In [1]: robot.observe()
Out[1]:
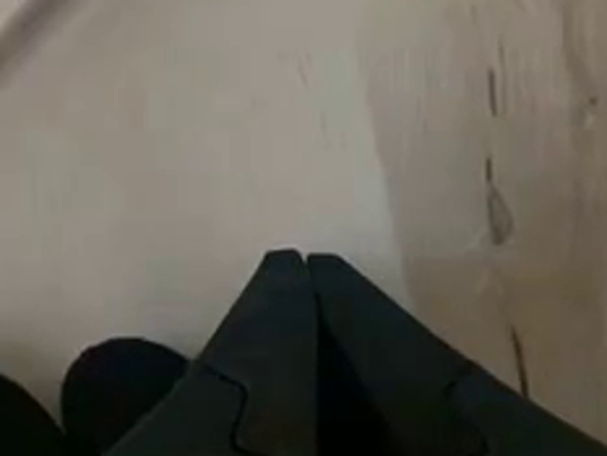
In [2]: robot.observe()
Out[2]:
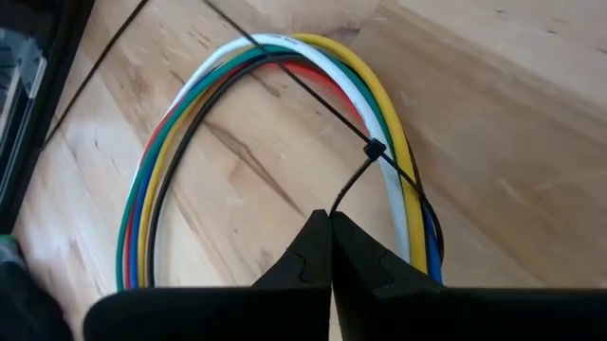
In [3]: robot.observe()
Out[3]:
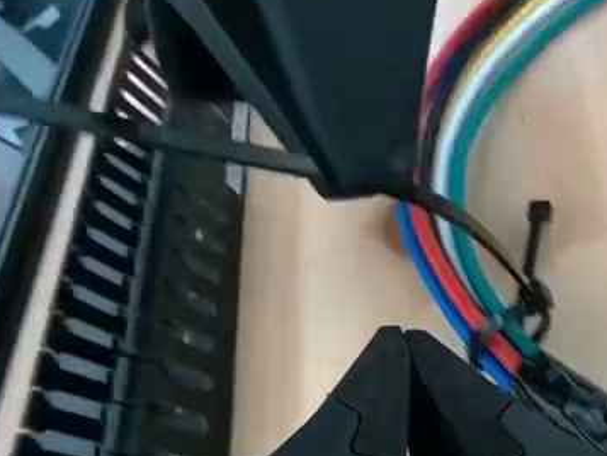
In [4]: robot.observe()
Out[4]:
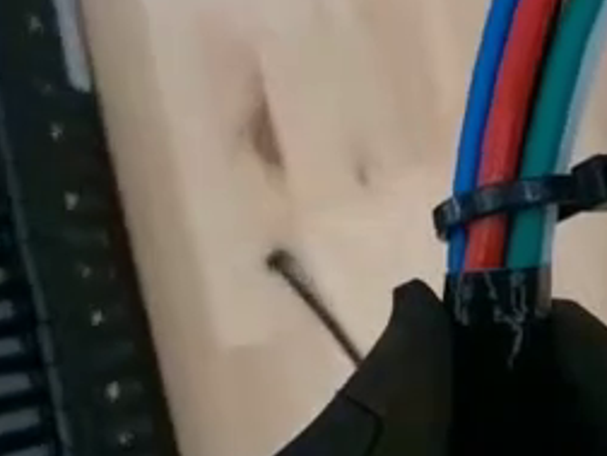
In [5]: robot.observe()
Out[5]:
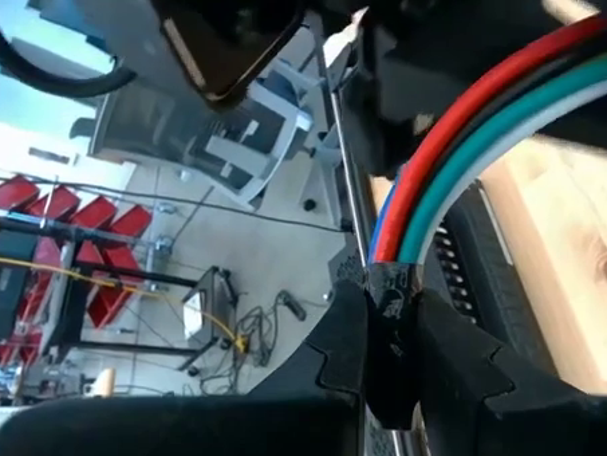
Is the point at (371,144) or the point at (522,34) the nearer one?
the point at (522,34)
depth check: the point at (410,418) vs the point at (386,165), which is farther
the point at (386,165)
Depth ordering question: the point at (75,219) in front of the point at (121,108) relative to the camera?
no
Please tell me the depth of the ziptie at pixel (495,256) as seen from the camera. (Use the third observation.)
about 6.2 inches
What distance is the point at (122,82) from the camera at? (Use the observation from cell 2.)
about 10.5 inches
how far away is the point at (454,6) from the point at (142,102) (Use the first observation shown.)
about 1.8 inches
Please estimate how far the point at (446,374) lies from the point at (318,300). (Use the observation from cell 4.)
about 7.8 inches
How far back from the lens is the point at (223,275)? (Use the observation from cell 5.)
about 119.3 inches
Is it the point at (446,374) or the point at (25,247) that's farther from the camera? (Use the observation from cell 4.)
the point at (25,247)
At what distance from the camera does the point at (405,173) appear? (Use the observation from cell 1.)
about 4.5 inches
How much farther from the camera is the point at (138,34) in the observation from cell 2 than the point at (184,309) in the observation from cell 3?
2.3 inches
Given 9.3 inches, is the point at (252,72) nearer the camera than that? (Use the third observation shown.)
yes
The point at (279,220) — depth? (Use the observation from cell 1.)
about 4.5 inches
